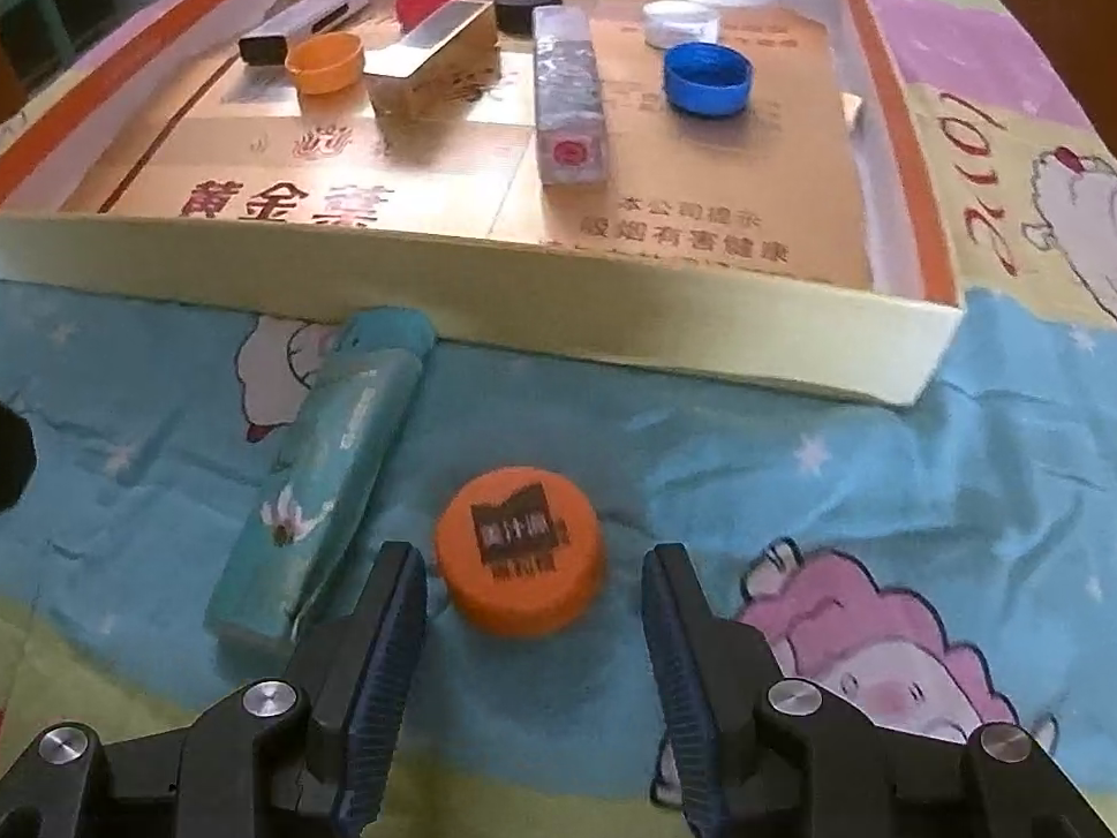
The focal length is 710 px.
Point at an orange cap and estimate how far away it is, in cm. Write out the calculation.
Location: (517, 537)
Edge pixels: (487, 474), (556, 630)
Apparent span = √((556 − 487)² + (630 − 474)²) = 171 px
Actual span ≈ 3.1 cm
Distance = focal length × actual span ÷ apparent span = 710 × 3.1 ÷ 171 = 12.9 cm
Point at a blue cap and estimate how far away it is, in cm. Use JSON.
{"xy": [709, 80], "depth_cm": 22.5}
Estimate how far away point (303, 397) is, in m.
0.16
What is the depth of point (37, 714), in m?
0.11
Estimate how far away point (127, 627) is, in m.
0.13
